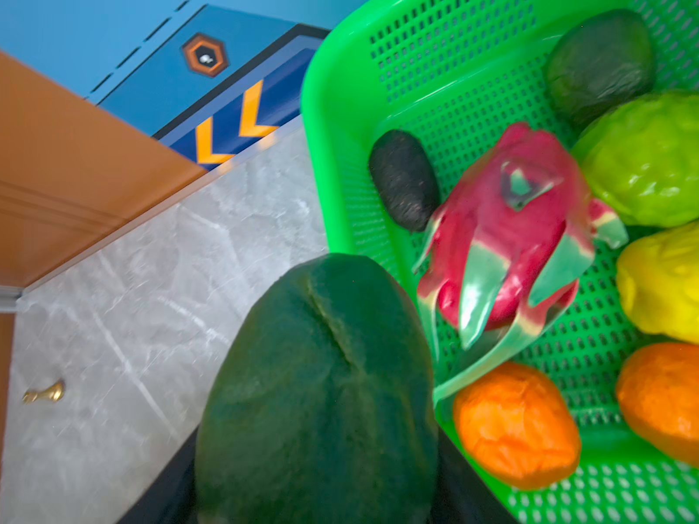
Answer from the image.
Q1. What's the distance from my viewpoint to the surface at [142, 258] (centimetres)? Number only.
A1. 44.6

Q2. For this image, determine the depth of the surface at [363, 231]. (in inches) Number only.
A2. 9.4

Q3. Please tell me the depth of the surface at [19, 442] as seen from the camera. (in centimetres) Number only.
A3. 49.7

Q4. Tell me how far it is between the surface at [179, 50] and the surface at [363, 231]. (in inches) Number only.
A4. 10.2

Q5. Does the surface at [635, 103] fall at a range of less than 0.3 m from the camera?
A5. Yep

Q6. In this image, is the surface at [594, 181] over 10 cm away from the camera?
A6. Yep

